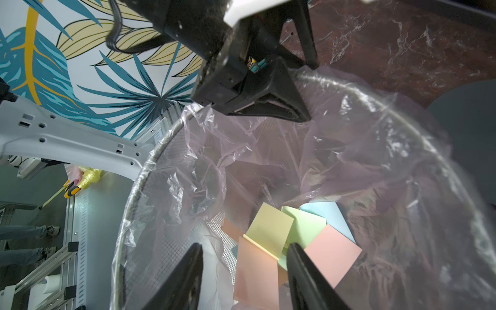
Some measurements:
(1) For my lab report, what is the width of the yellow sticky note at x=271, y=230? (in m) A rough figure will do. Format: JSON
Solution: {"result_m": 0.05}
